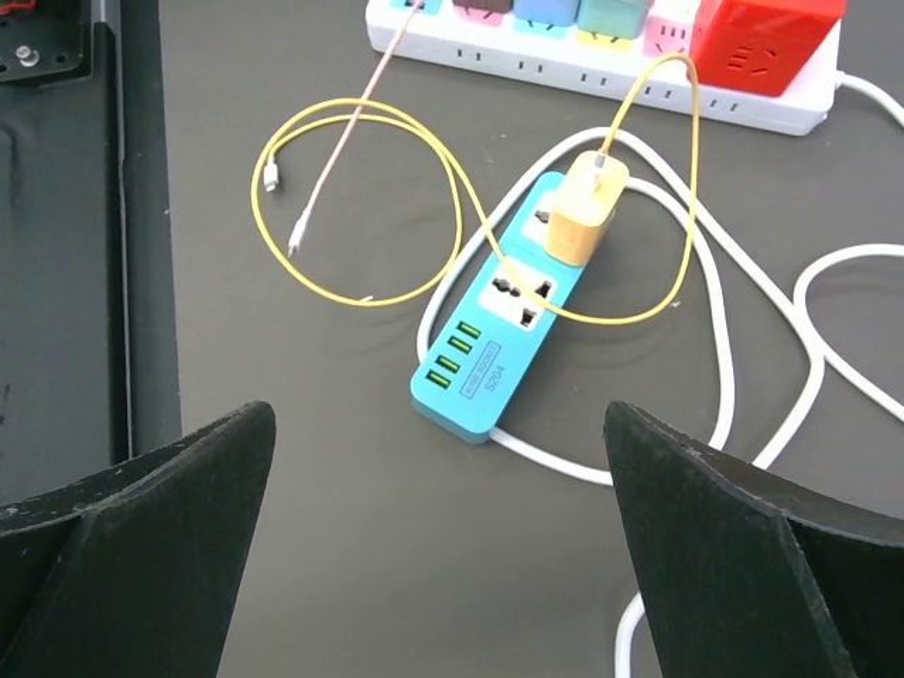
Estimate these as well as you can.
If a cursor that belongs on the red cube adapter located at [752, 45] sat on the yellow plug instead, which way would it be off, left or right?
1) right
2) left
2) left
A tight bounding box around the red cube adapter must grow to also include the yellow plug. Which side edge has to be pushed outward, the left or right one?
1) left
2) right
1) left
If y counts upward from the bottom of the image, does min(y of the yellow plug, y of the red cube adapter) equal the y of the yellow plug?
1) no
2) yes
2) yes
